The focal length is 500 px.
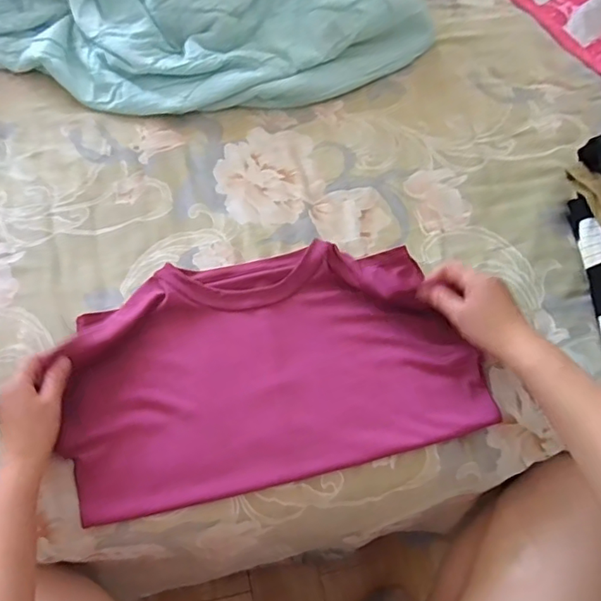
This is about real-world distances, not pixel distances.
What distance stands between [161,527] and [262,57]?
658mm

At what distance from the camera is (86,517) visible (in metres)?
0.469

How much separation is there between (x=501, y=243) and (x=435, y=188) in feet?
0.385

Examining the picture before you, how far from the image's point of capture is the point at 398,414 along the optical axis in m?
0.553

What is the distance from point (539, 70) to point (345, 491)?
0.737 m

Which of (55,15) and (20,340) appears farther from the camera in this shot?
(55,15)

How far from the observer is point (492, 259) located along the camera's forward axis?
693 mm

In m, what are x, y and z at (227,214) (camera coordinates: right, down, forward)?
(-0.103, -0.107, 0.693)

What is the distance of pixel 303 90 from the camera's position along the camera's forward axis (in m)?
0.805

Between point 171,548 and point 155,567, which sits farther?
point 155,567

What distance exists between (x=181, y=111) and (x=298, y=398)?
46.5 centimetres

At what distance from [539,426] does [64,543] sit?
53.4 cm

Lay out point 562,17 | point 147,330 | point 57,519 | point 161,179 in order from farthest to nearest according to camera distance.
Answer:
1. point 562,17
2. point 161,179
3. point 147,330
4. point 57,519

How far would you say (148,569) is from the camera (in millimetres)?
592

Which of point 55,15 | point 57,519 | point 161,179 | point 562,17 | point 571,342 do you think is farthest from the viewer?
point 562,17

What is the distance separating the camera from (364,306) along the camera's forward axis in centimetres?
61.3

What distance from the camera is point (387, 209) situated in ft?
2.359

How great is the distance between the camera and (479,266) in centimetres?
68.5

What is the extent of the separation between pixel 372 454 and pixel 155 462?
23.7cm

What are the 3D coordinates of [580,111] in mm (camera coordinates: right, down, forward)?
(409, -267, 848)

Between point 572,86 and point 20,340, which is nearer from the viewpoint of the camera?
point 20,340

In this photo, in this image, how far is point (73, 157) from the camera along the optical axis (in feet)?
2.369

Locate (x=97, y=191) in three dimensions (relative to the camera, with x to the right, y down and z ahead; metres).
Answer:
(-0.284, -0.144, 0.700)
